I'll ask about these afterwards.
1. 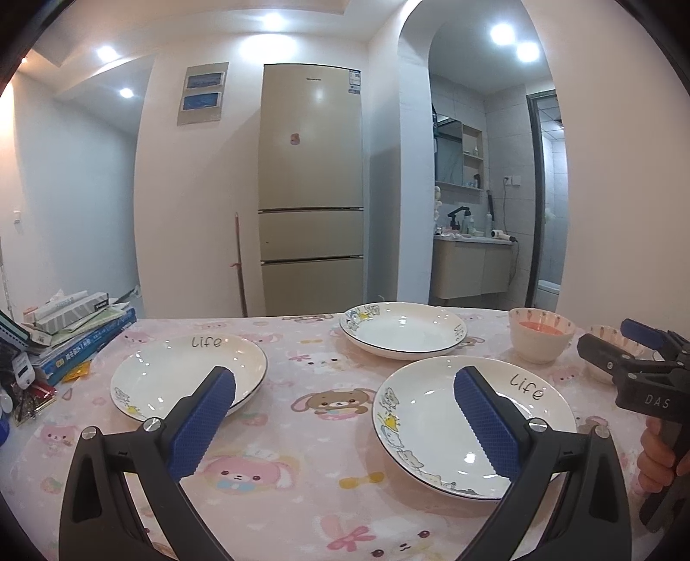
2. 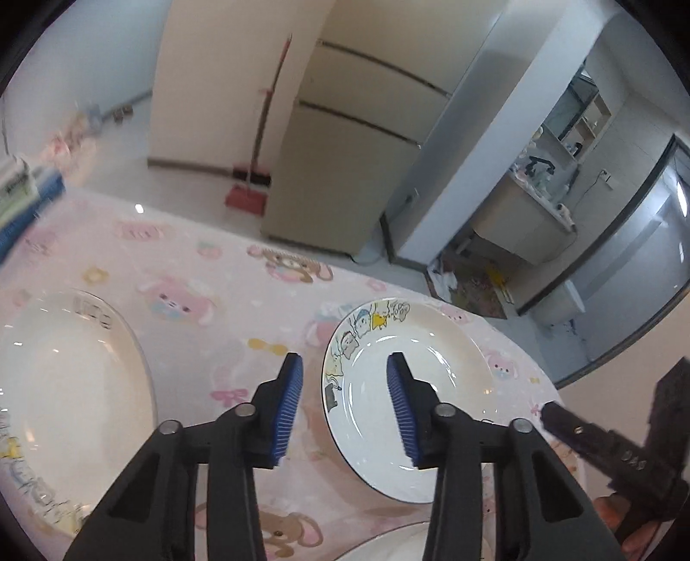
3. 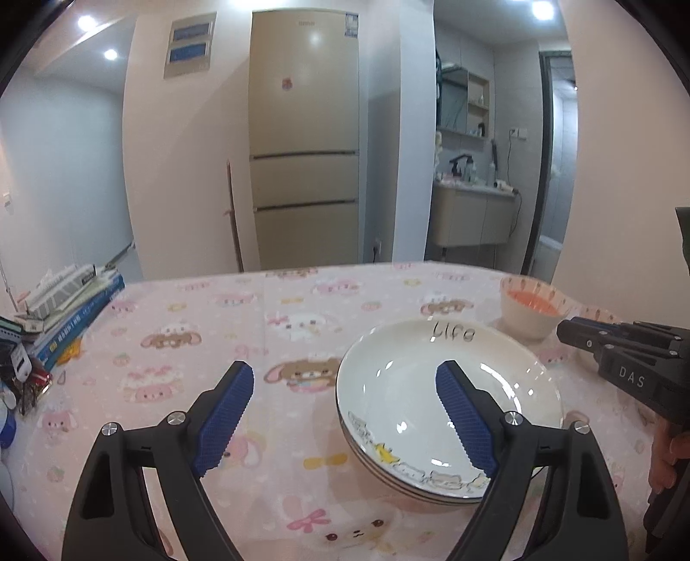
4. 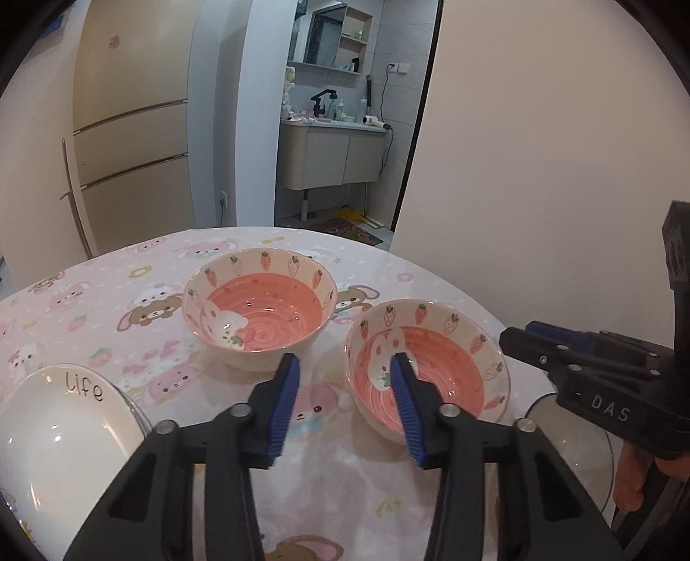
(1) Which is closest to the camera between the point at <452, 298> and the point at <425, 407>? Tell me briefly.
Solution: The point at <425, 407>.
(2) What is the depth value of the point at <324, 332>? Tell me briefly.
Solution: 0.25 meters, roughly.
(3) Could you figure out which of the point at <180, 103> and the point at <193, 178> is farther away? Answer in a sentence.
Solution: That's the point at <193, 178>.
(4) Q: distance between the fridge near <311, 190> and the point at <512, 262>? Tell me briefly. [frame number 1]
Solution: Roughly 1.75 meters in a straight line.
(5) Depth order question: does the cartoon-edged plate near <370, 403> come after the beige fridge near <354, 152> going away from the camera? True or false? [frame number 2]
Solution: False.
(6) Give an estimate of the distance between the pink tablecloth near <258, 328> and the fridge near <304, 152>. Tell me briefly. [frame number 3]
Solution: Roughly 1.02 meters in a straight line.
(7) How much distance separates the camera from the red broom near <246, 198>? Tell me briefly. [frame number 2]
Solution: Roughly 1.31 meters from the viewpoint.
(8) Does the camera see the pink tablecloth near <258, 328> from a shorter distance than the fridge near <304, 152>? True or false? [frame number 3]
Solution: True.
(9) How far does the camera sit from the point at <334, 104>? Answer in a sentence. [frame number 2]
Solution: The depth is 0.77 meters.
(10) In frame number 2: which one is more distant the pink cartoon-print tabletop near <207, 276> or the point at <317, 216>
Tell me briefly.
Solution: Probably the point at <317, 216>.
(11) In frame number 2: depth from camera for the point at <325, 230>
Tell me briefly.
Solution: 1.25 meters from the camera.
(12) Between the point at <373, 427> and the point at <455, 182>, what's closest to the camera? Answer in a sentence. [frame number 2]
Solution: The point at <373, 427> is nearer the lens.
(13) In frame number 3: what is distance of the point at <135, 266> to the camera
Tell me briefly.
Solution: Maybe 2.43 meters.
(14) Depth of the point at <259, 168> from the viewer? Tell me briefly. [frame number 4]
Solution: Close to 1.24 meters.
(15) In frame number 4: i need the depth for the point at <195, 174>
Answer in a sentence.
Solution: It's 1.39 meters away.
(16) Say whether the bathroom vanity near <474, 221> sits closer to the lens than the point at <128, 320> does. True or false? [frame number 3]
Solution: False.
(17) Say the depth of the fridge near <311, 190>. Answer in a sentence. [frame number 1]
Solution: The depth is 1.21 meters.
